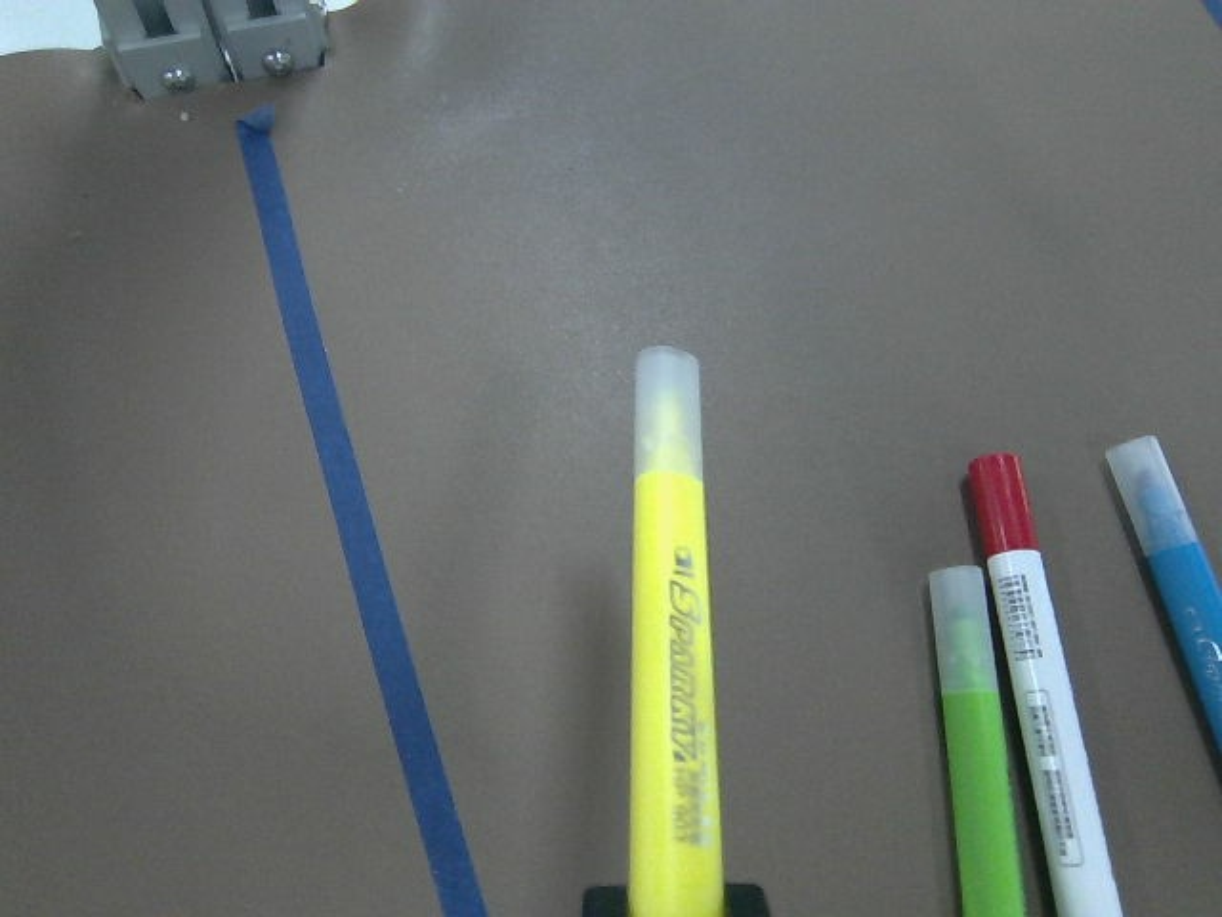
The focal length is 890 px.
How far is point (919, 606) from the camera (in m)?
0.27
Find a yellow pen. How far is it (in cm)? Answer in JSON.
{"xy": [676, 879], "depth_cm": 15.0}
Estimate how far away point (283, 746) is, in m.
0.23
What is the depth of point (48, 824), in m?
0.22
